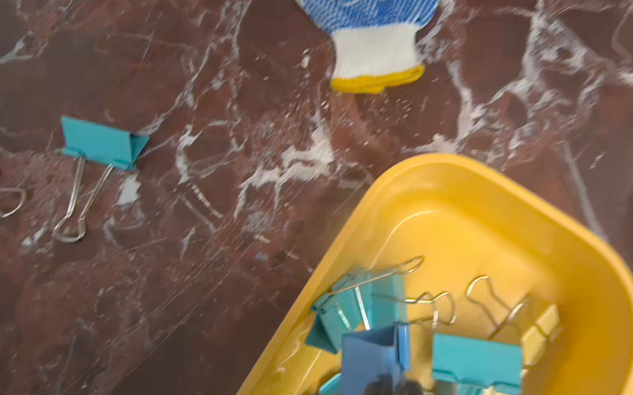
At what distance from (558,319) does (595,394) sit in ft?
0.163

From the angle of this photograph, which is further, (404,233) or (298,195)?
(298,195)

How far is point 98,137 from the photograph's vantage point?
297 mm

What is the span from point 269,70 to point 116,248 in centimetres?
16.2

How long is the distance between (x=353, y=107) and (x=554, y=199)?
0.545 feet

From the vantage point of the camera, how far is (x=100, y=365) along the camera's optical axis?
0.900 ft

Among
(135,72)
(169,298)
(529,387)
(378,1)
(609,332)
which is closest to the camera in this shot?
(609,332)

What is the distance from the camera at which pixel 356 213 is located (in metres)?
0.201

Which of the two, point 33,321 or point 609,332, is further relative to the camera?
point 33,321

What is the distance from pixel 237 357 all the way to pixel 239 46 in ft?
0.720

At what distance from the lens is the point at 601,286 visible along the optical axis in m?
0.186

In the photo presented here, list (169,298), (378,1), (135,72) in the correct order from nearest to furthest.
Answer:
1. (169,298)
2. (378,1)
3. (135,72)

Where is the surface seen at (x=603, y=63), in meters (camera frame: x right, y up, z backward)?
(0.236, 0.105, -0.263)

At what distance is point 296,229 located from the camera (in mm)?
274

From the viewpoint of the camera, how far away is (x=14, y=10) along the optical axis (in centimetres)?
35.6

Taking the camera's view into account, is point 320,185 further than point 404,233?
Yes

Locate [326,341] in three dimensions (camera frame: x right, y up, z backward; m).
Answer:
(0.008, -0.075, -0.213)

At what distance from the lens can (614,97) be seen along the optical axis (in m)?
0.255

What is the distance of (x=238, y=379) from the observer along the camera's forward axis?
0.844 ft

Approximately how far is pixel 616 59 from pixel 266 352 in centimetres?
33.1

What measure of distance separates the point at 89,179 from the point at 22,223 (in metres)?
0.050

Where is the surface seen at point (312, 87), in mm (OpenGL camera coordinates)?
(0, 81, -299)

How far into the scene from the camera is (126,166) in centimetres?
29.7
